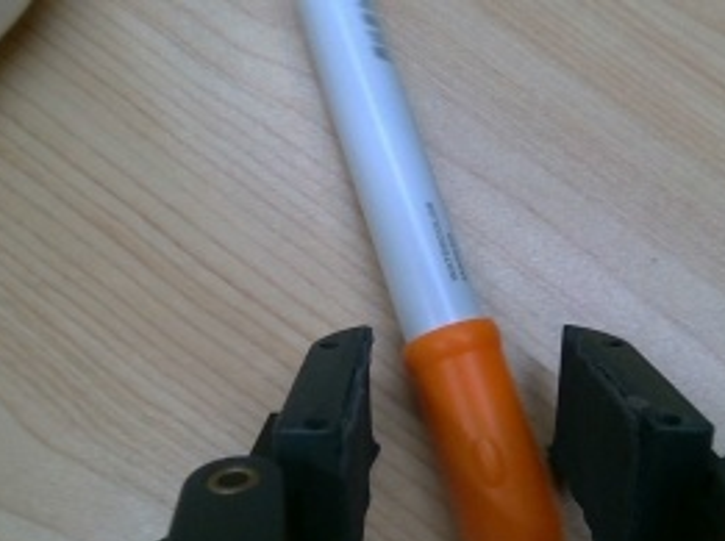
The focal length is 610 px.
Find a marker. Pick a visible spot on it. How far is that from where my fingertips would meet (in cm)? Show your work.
Where the fingertips would meet: pixel (463, 368), depth ≈ 11.2 cm
Marker: pixel (493, 461), depth ≈ 9.6 cm
Forward = object depth − fingertip depth = 9.6 − 11.2 = -1.6 cm
Right of the fingertips ≈ 0.4 cm
Down from the fingertips ≈ 1.4 cm
Straight-line distance = √(forward² + right² + down²) = √((-1.6)² + 0.4² + 1.4²) = 2.2 cm
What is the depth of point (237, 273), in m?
0.118
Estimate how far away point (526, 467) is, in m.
0.085
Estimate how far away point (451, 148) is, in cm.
12.4
